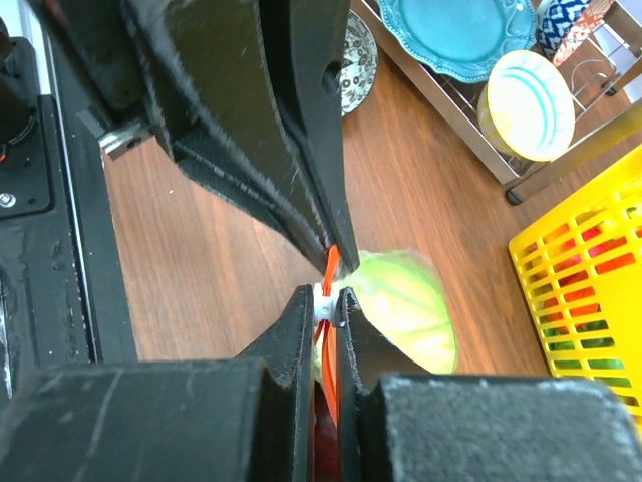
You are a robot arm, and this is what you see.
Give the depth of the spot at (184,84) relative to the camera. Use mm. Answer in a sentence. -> From where the picture was taken, the spot at (184,84) is about 81 mm away.
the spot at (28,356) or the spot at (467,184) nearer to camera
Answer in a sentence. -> Weighing the spot at (28,356) against the spot at (467,184) for camera distance, the nearer is the spot at (28,356).
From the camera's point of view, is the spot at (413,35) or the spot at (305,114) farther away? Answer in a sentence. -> Measured from the camera, the farther of the spot at (305,114) and the spot at (413,35) is the spot at (413,35).
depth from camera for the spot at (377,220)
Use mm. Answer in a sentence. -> The range from the camera to the spot at (377,220) is 438 mm.
